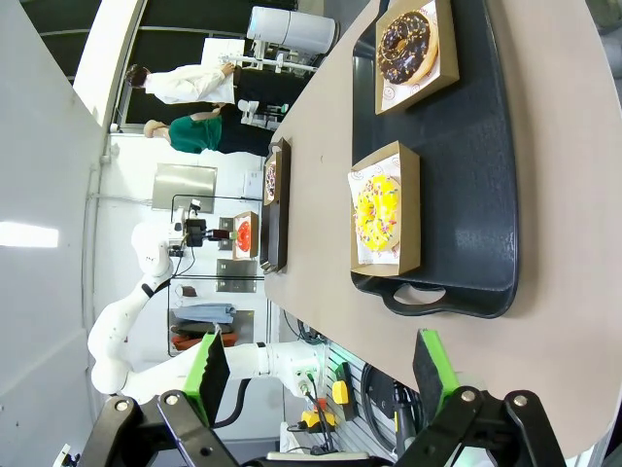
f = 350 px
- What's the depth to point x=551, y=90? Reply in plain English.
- Close to 8.3 in.
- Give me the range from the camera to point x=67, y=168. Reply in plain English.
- Somewhere near 115.4 in.
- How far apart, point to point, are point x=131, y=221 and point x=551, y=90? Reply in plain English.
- Somewhere around 181.3 in.
